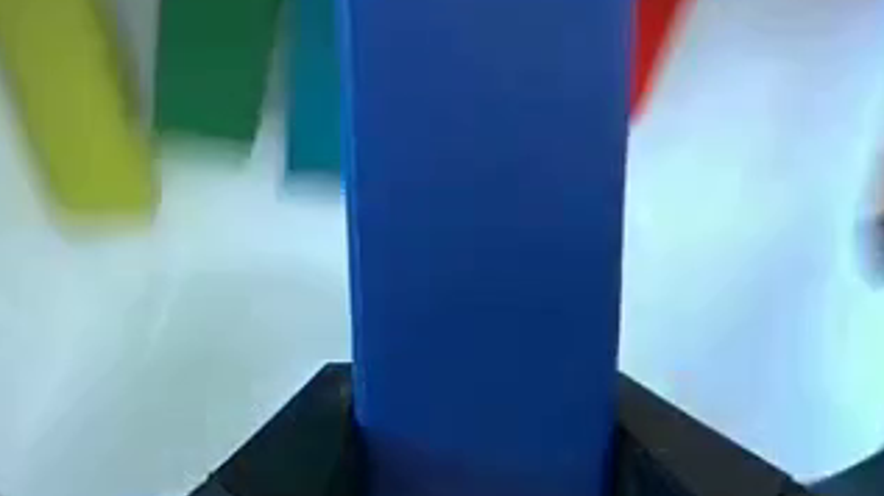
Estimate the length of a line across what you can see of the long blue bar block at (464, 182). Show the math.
Actual span ≈ 2.5 cm
Edges: (344, 182), (623, 182)
Span in the image = 623 − 344 = 279 px
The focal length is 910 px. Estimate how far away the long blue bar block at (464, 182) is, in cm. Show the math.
Depth = focal length × actual span / span in the image = 910 × 2.5 / 279 = 8.2 cm
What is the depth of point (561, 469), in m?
0.088
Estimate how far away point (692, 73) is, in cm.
22.6
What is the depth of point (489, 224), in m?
0.081
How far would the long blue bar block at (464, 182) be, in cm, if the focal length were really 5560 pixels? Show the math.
Depth = focal length × actual span / span in the image = 5560 × 2.5 / 279 = 49.8 cm
